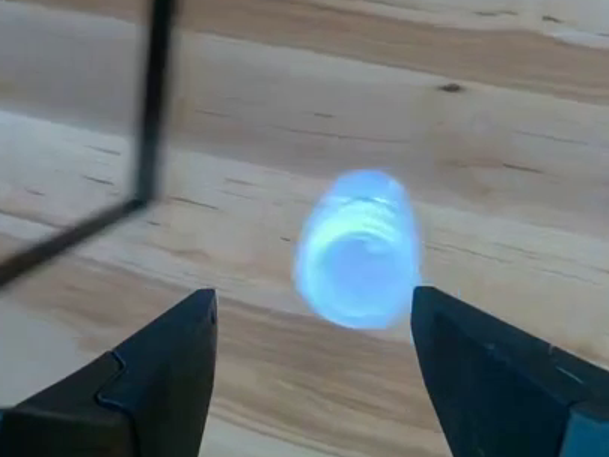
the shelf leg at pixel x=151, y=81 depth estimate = 18.8 centimeters
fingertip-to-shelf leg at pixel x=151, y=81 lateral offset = 5.9 centimeters left
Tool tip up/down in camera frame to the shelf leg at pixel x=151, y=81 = up
